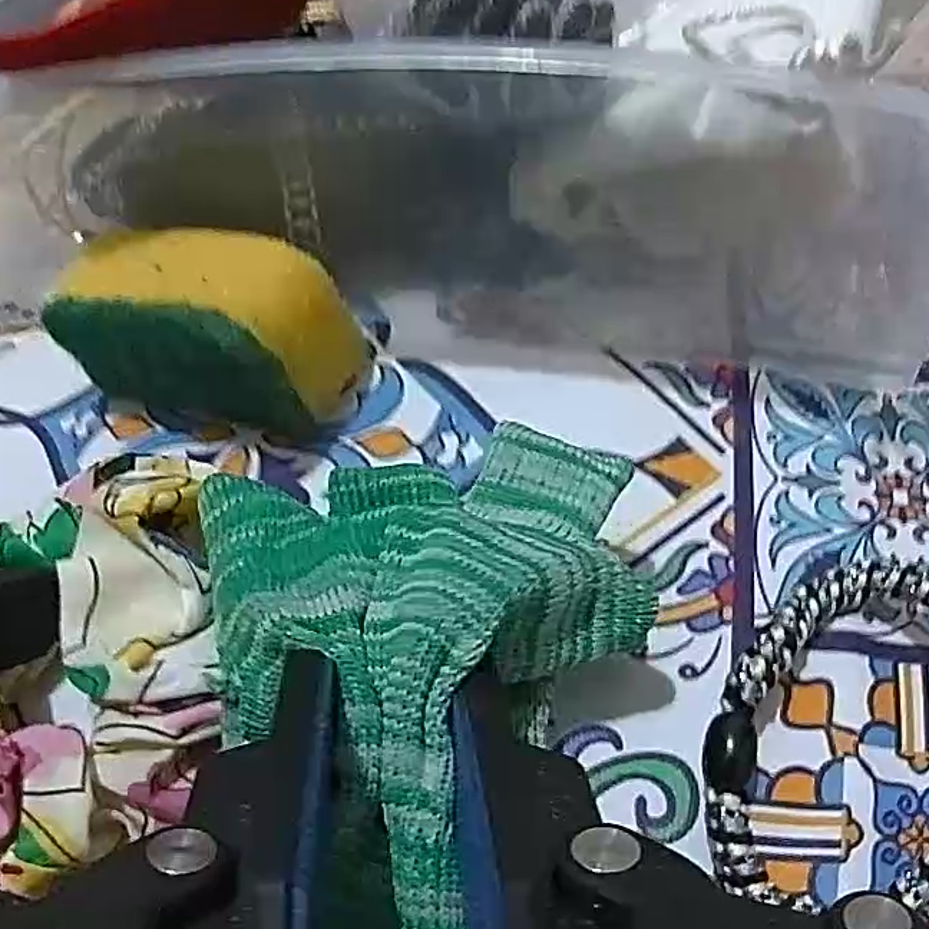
Give me the width of the yellow sponge, please.
a) 0.7 in b) 1.6 in c) 0.3 in
b
Which lies at a shorter distance from the camera: the green knitted cloth or the yellow sponge?
a) the green knitted cloth b) the yellow sponge
a
